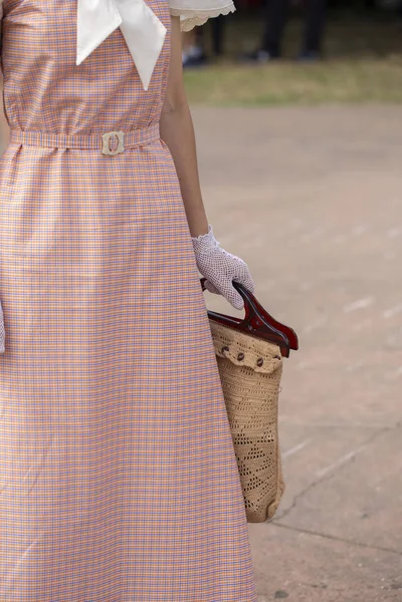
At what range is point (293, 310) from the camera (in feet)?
17.0

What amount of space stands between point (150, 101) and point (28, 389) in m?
0.59

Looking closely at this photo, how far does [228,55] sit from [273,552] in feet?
39.3

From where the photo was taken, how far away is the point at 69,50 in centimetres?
209

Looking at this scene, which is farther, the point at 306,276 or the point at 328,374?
the point at 306,276

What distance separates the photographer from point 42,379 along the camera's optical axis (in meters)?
2.13

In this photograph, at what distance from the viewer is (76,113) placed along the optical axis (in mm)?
2141

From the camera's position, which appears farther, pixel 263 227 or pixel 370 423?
pixel 263 227

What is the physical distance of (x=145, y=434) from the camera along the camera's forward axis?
2.23m

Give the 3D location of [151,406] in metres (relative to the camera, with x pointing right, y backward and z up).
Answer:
(-0.10, -2.22, -0.20)

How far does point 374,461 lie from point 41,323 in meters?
1.84

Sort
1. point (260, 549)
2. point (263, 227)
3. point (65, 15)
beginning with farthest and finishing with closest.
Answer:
point (263, 227), point (260, 549), point (65, 15)

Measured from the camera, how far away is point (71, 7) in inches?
83.0

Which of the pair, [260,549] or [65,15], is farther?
[260,549]

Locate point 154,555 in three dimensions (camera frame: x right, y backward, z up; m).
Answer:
(-0.09, -2.27, -0.50)

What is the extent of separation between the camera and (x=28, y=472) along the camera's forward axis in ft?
6.99

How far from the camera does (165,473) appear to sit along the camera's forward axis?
224 cm

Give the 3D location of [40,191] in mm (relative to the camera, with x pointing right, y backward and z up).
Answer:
(-295, -2137, 202)

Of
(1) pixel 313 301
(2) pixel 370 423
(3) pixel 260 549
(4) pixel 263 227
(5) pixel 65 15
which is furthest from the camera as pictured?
(4) pixel 263 227

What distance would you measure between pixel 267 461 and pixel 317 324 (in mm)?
2652

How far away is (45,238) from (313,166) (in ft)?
20.8

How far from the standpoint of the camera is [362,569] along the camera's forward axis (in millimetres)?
3053

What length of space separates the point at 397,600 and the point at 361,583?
0.12 metres
